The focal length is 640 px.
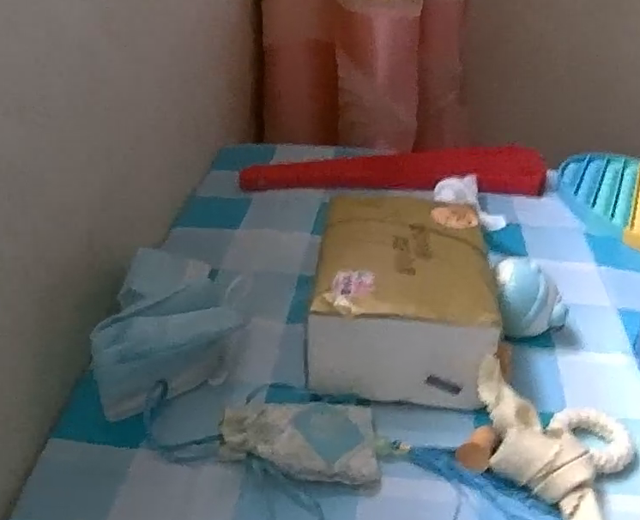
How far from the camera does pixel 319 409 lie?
30.2cm

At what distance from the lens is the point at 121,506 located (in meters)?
0.272

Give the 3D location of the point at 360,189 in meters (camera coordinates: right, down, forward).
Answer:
(0.036, -0.064, 0.569)

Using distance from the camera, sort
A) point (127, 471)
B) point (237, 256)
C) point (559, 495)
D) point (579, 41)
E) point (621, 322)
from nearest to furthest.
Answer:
point (559, 495), point (127, 471), point (621, 322), point (237, 256), point (579, 41)

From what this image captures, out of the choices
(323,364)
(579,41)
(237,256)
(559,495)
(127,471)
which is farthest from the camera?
(579,41)

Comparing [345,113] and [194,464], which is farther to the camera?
[345,113]

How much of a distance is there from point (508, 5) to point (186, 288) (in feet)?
3.489

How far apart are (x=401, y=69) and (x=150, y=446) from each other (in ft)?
1.647

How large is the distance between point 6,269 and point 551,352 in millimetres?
312

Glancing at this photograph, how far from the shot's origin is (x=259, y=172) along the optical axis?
0.570m

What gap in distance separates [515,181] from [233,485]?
40.1cm

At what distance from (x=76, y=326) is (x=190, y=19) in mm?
288

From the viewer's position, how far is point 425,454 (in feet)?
0.995

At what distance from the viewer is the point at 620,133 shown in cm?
124.8

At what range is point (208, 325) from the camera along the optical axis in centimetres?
33.2

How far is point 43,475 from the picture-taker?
28.7cm

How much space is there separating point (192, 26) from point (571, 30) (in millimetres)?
922

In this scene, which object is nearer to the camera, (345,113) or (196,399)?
(196,399)

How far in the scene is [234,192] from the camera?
22.04 inches

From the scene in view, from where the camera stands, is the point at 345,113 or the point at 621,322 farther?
the point at 345,113

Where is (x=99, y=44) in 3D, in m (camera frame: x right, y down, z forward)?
(-0.127, -0.132, 0.348)

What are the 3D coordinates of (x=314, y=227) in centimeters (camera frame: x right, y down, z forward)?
(-0.4, -2.5, 50.3)

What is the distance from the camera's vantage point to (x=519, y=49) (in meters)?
1.199
